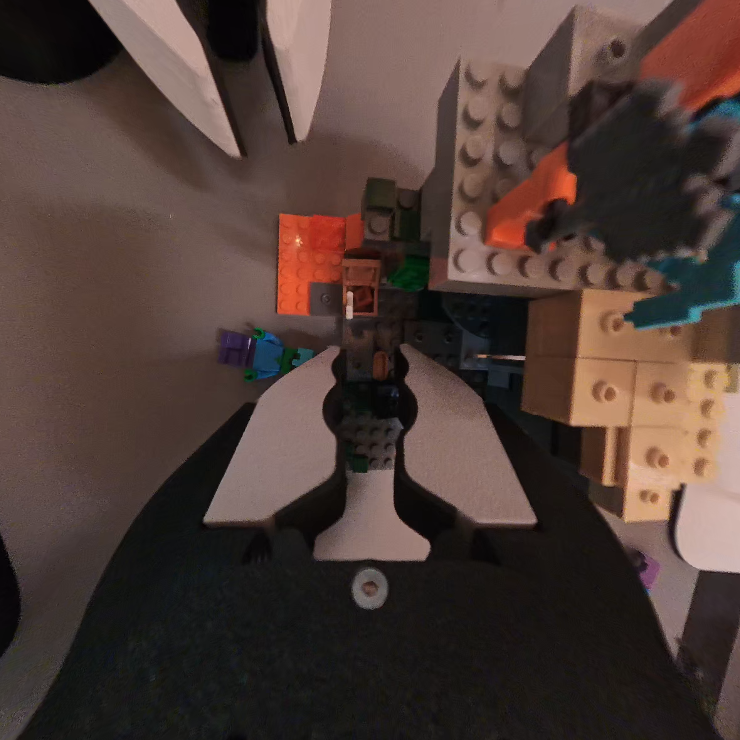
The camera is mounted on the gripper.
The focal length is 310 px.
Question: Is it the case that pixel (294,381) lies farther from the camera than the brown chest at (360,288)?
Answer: nope

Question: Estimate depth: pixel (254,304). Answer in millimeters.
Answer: about 155 millimeters

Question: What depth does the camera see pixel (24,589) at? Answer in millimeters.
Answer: about 147 millimeters

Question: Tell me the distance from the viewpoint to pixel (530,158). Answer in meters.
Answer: about 0.069 meters

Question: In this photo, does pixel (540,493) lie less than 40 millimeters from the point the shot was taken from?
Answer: nope

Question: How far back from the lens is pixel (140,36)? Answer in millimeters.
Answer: about 74 millimeters

